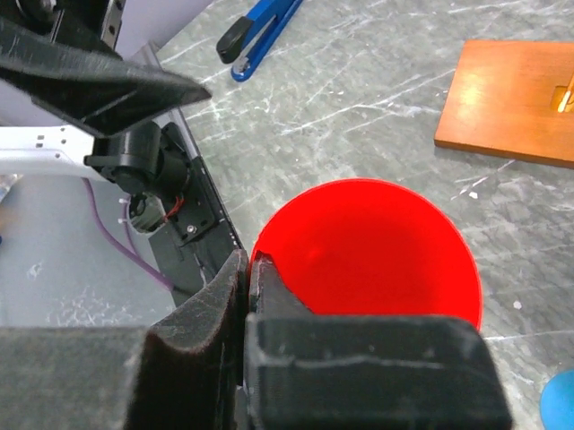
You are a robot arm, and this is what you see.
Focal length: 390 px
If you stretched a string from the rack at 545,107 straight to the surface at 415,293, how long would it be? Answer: ~32.4 cm
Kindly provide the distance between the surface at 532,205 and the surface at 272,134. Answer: ~31.0 cm
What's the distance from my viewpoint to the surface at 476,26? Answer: ~44.8 cm
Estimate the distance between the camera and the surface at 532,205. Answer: ~38.0 cm
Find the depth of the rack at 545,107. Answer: ~37.9 cm
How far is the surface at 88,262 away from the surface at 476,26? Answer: ~62.9 cm
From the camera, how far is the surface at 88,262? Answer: ~60.7 cm
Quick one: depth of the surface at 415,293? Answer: ~15.7 cm
